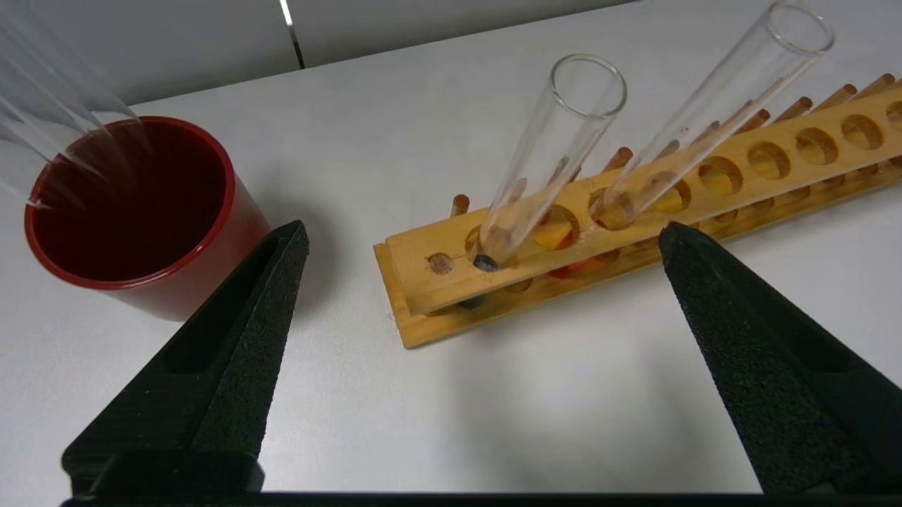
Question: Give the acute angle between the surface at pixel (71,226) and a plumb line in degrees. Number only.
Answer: 9

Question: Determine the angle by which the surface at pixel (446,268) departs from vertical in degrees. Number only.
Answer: 88

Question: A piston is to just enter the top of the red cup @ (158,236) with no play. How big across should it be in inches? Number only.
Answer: 3

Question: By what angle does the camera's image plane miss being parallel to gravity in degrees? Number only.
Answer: 68

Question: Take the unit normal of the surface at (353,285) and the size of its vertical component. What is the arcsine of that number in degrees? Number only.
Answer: 90

